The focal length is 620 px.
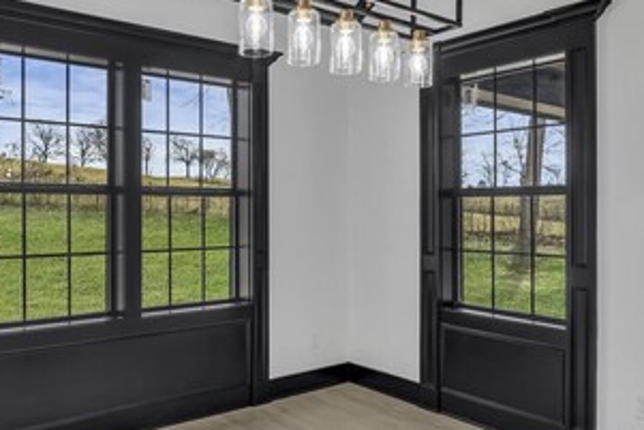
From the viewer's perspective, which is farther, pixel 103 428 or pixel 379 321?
pixel 379 321

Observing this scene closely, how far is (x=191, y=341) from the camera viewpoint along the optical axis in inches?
147

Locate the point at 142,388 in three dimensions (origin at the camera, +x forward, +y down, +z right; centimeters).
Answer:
(351, 102, -107)

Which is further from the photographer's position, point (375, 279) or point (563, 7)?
point (375, 279)

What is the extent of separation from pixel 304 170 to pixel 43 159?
1.81m

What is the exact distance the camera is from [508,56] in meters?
3.70

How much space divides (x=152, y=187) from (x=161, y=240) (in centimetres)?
33

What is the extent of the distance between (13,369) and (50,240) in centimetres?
70

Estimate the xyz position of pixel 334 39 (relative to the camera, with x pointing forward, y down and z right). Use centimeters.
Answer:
(210, -59, 3)

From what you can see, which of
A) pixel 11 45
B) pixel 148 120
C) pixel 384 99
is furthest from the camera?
pixel 384 99

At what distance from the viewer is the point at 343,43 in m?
2.09

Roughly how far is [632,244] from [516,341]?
0.83 metres

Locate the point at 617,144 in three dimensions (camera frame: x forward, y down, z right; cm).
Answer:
(328, -35, 143)

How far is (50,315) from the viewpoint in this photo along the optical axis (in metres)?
3.21

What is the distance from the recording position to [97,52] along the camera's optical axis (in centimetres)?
332

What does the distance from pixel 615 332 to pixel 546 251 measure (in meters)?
0.54

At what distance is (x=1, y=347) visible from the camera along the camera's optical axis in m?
2.94

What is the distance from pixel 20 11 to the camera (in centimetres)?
299

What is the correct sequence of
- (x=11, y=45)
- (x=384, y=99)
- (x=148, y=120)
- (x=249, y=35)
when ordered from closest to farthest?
(x=249, y=35) < (x=11, y=45) < (x=148, y=120) < (x=384, y=99)

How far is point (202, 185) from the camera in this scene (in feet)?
12.8

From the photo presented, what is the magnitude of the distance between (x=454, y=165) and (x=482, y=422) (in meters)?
1.57

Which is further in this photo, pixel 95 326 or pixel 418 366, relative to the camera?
pixel 418 366

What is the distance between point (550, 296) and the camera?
3.58 meters
